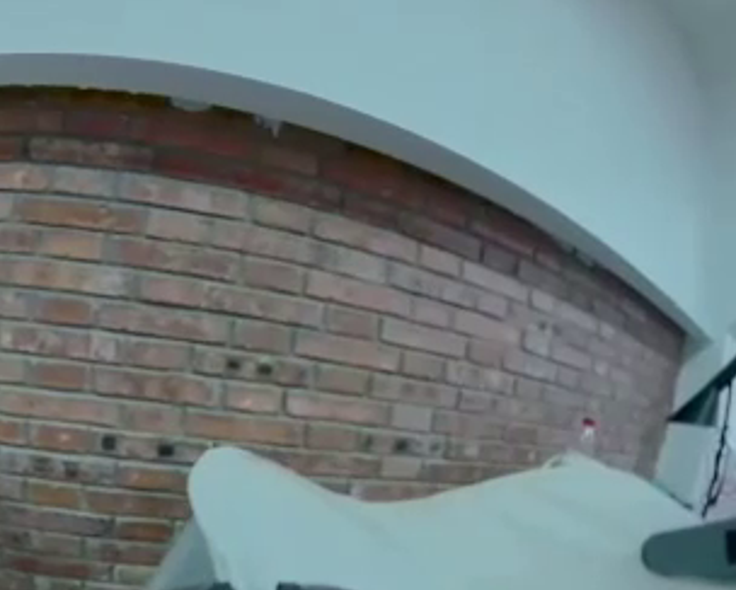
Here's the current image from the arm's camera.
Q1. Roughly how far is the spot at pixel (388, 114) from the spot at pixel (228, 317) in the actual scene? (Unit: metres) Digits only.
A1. 0.45

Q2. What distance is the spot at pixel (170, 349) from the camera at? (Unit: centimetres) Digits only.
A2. 58

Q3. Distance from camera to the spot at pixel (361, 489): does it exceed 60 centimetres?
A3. Yes

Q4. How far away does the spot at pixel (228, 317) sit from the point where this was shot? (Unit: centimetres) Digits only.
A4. 63

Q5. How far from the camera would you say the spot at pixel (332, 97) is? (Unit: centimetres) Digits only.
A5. 61

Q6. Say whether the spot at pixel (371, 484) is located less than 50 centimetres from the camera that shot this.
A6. No

